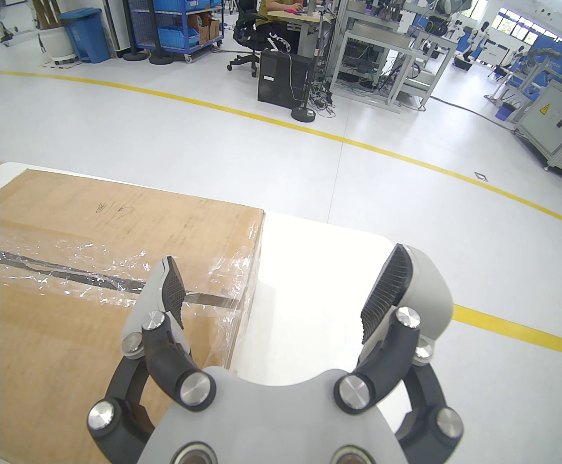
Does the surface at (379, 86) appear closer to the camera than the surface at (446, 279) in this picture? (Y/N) N
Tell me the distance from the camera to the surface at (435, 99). approximately 11.0 feet
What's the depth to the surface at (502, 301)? approximately 3.8 feet
